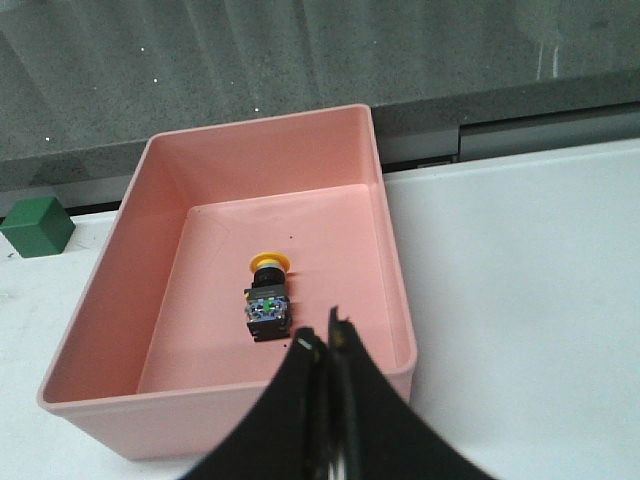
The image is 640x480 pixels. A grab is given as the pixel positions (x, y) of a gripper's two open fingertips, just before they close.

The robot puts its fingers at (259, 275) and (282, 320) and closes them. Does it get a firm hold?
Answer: No

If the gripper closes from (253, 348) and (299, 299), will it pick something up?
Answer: Yes

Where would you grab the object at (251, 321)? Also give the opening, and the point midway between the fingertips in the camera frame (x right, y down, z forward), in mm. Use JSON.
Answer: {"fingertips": [[238, 307], [301, 299]], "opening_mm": 59, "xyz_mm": [-44, 69, 455]}

